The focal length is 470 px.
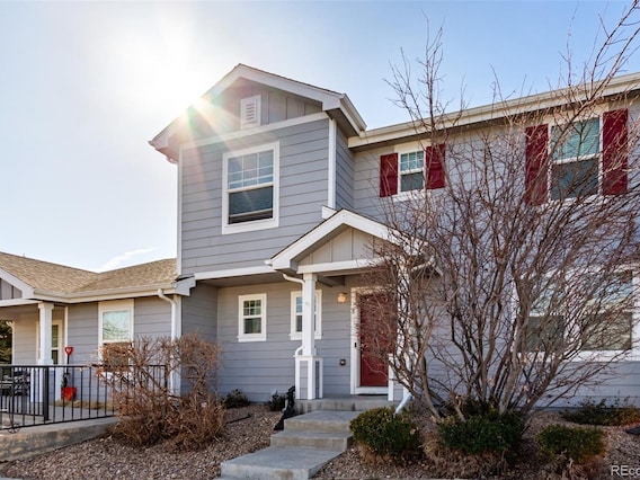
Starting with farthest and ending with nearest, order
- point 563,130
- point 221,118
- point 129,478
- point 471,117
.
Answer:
point 221,118 > point 471,117 > point 129,478 > point 563,130

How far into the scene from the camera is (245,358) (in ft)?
34.6

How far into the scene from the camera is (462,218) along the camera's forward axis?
204 inches

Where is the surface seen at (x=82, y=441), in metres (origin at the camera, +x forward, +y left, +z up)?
(7.69, 3.84, -3.25)

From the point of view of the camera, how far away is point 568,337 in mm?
4880

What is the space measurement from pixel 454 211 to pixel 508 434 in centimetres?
238

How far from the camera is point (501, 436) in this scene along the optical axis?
480 centimetres

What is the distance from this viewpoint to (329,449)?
6.39 metres

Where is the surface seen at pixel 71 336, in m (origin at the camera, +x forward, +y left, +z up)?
(11.77, 6.15, -2.38)

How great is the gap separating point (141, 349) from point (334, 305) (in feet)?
12.3

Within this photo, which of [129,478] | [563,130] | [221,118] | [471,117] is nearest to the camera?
[563,130]

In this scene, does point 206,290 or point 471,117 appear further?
point 206,290

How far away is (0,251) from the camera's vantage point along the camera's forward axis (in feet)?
41.9

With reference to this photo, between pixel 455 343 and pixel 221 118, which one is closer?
pixel 455 343

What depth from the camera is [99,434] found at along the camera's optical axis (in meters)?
7.93

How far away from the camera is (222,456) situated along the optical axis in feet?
21.9

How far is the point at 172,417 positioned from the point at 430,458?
414 cm

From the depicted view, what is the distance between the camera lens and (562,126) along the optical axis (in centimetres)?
495

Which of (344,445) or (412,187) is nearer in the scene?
(344,445)

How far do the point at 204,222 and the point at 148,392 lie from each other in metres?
4.10

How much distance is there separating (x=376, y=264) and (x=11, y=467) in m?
5.95

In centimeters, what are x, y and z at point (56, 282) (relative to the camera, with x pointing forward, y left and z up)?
(1210, 670, -108)

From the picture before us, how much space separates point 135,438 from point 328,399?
3155mm
